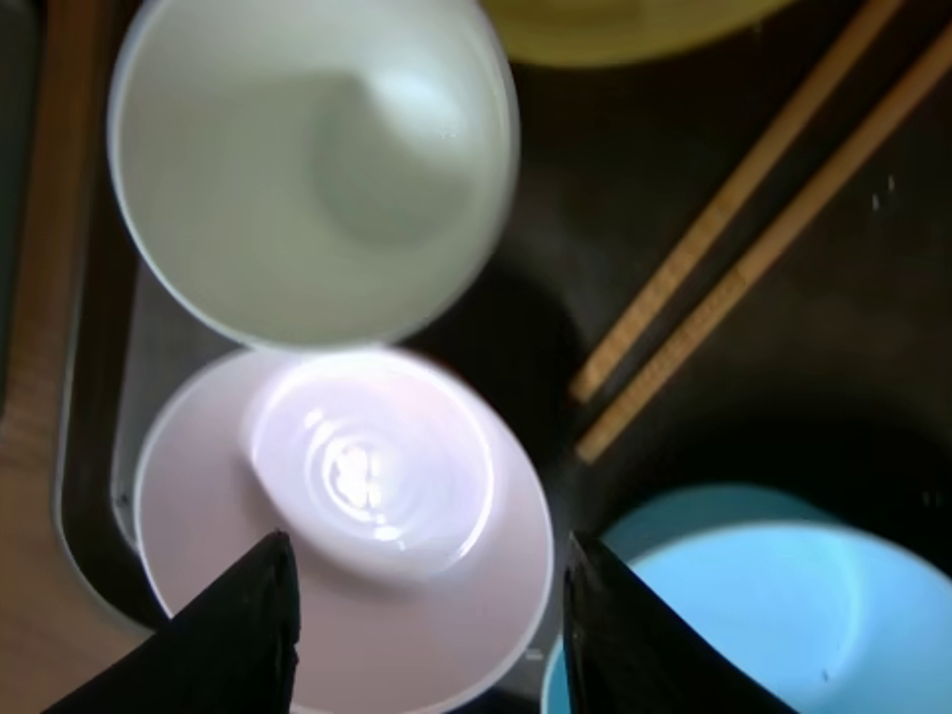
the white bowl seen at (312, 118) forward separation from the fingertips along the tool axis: 0.128 meters.
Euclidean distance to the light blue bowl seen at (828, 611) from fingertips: 0.184 meters.
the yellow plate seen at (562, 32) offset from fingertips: Right by 0.038 meters, up by 0.078 meters and forward by 0.126 meters.
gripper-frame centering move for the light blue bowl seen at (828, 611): Right by 0.133 meters and down by 0.094 meters.
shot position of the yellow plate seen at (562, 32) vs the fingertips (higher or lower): Higher.
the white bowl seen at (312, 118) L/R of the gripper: Left.
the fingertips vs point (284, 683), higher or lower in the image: Higher.
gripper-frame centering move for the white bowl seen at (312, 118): Left by 0.033 meters and up by 0.056 meters.
